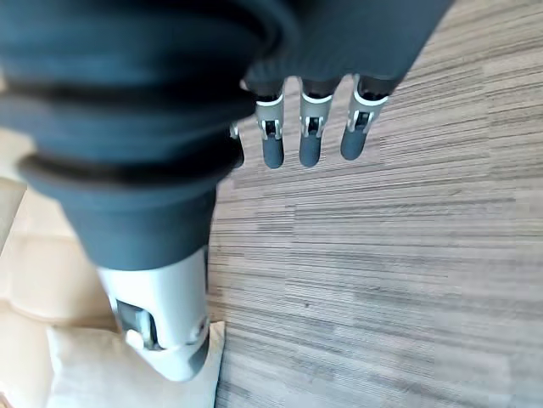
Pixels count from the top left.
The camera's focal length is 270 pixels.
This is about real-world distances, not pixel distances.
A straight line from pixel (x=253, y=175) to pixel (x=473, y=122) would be 575 millimeters long.
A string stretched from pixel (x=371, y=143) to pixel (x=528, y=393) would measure 567 millimeters.
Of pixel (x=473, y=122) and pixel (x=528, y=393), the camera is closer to pixel (x=528, y=393).
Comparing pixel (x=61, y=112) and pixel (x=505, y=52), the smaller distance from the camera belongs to pixel (x=61, y=112).
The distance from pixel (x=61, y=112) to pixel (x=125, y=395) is 752 millimeters.
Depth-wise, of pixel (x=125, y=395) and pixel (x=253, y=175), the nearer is pixel (x=125, y=395).
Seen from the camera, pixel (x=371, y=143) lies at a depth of 688 millimeters.
